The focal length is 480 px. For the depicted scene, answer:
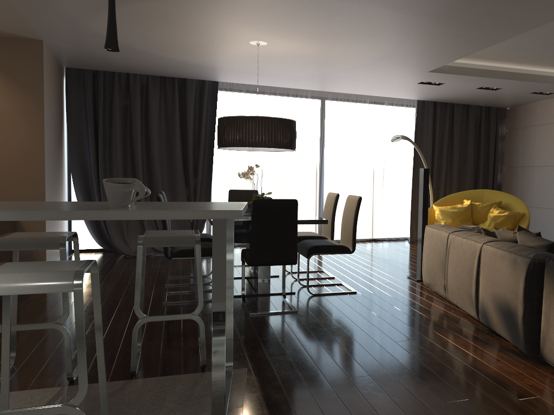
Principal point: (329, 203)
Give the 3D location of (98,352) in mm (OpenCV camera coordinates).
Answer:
(-990, 640, 2037)

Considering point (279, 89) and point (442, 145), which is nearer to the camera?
point (279, 89)

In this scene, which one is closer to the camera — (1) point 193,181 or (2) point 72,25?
(2) point 72,25

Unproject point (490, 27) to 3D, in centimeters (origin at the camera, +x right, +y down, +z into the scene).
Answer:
(142, -155, 419)

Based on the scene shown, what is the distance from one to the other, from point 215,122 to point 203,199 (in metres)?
1.18

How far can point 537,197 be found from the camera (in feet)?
26.5

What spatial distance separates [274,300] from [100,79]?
13.9ft

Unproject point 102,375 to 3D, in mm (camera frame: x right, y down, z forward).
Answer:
(-980, 746, 2054)

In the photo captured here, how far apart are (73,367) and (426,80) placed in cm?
537

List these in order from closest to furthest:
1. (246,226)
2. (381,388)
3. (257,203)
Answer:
(381,388)
(257,203)
(246,226)

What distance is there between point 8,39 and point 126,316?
3.19 metres

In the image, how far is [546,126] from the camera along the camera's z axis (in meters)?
7.87

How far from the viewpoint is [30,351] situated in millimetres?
3044

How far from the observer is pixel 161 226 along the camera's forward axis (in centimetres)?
696

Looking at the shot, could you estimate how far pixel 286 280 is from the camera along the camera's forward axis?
524cm

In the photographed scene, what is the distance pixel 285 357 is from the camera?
9.92 feet

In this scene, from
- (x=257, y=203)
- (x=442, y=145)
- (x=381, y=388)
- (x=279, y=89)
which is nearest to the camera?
(x=381, y=388)

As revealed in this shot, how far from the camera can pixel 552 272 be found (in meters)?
2.91

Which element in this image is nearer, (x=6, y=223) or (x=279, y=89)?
(x=6, y=223)

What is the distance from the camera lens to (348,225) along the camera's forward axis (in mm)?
4834

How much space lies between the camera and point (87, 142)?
6619mm

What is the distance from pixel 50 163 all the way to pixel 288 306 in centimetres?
323

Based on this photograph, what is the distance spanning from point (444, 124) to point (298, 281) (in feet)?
16.1
